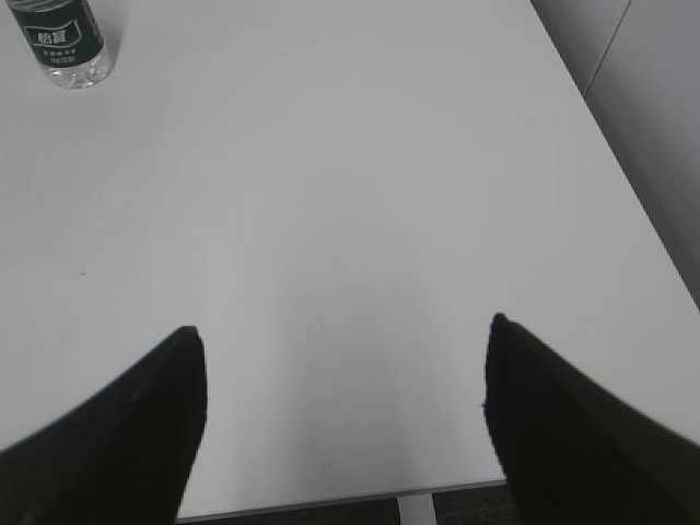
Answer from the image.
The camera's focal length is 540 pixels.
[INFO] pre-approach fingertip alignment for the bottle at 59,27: left by 22.9 centimeters; up by 5.0 centimeters
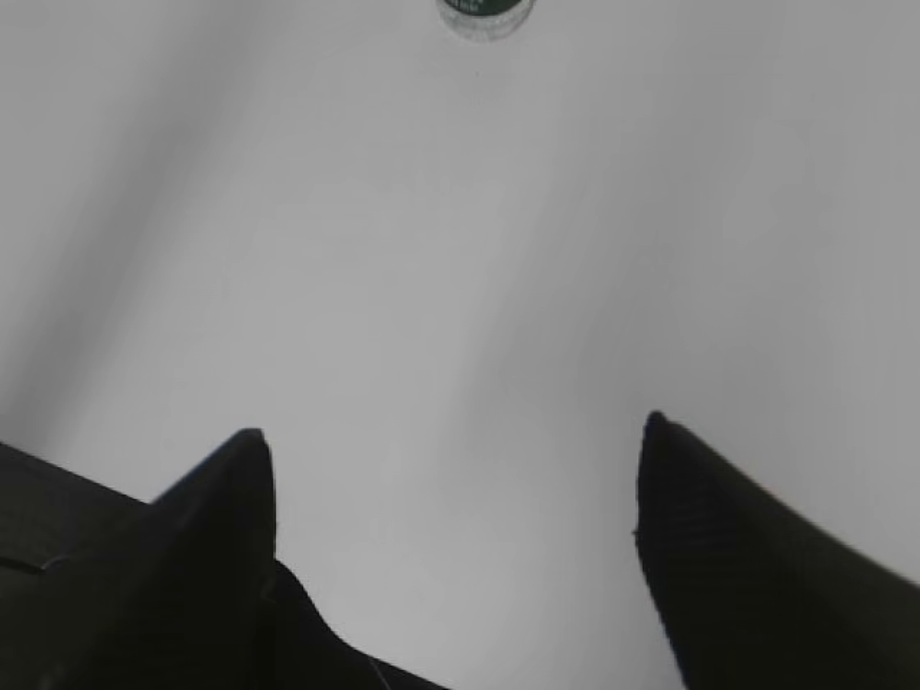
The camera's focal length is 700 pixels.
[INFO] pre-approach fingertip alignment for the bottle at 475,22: right by 1.9 centimeters; up by 5.9 centimeters
